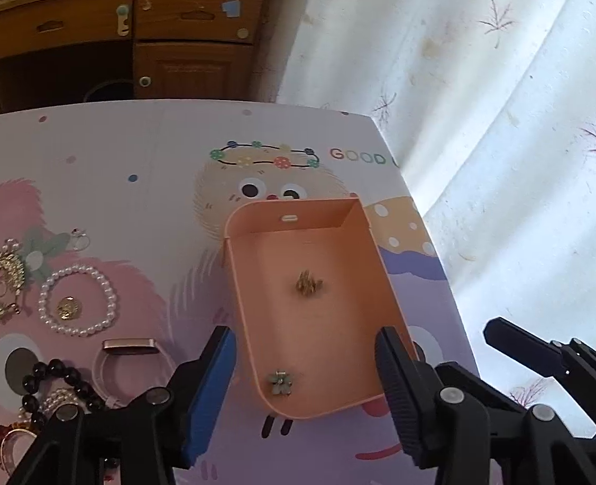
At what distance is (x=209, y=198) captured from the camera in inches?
12.81

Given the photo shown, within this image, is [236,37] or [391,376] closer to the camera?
[391,376]

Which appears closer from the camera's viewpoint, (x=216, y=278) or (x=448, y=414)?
(x=448, y=414)

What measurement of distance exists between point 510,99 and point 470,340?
0.854 feet

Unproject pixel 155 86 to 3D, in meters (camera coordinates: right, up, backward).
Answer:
(-0.422, 0.459, -0.813)

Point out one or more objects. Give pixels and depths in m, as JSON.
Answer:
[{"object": "gold clip", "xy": [309, 282], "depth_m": 0.297}, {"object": "blue-green flower clip", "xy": [281, 381], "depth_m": 0.242}, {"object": "small gold charm", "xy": [65, 307], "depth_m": 0.223}, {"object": "counter", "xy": [130, 165], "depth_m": 0.320}, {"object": "metal bar", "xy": [130, 346], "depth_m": 0.210}]

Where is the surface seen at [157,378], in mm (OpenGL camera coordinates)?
(-110, -106, -221)

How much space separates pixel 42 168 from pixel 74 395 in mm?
258

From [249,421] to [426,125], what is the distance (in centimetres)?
38.3

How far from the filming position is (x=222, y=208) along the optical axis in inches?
12.73

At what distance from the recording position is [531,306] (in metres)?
0.256

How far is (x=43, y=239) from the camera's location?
0.812 ft

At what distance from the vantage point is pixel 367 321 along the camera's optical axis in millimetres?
289

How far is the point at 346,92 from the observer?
0.557m

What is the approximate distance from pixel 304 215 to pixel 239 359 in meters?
0.146

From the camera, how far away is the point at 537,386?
0.762ft

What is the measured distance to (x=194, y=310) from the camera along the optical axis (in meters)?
0.261

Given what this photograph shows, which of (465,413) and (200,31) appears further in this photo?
(200,31)
